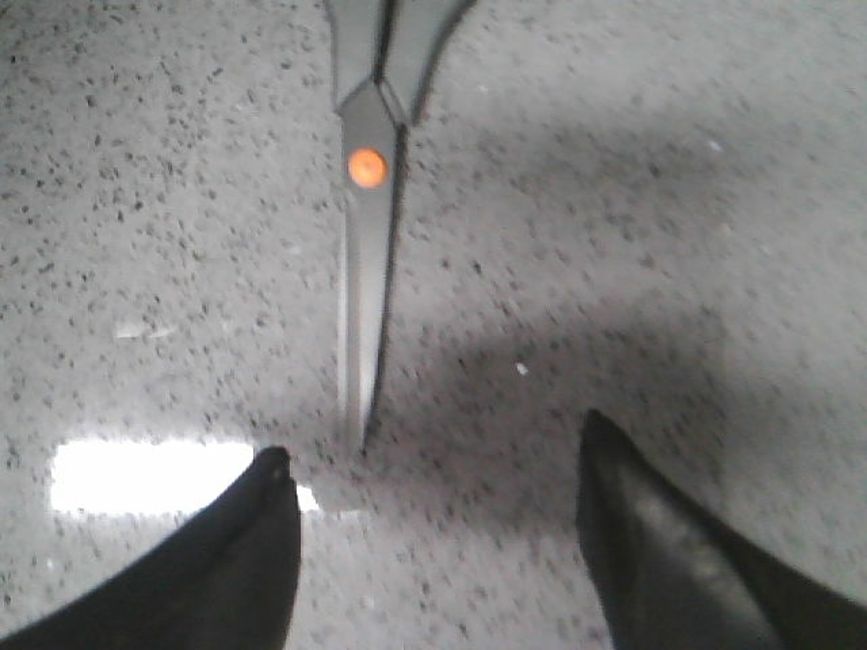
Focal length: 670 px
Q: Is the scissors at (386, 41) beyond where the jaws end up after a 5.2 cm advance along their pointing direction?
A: Yes
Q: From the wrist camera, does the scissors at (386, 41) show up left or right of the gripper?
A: left
